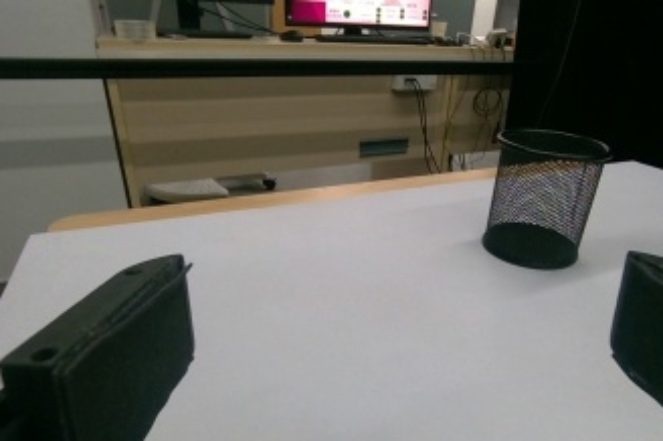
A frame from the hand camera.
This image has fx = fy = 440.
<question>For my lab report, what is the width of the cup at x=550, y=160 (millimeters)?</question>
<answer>74 millimeters or so.</answer>
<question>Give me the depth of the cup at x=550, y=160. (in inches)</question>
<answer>Estimated at 12.7 inches.</answer>
